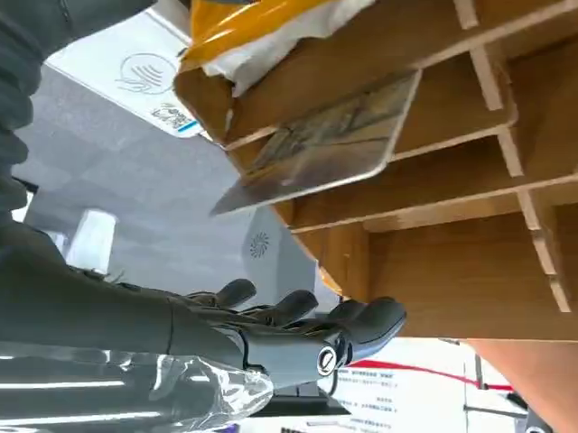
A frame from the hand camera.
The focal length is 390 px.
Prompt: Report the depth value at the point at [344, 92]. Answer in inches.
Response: 5in

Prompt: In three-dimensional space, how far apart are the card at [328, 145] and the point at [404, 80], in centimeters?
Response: 3cm

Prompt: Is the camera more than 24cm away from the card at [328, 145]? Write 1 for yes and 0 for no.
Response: 0

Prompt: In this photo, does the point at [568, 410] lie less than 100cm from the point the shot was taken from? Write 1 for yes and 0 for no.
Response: 1

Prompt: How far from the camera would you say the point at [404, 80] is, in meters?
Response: 0.11m

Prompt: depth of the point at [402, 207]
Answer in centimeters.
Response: 15cm

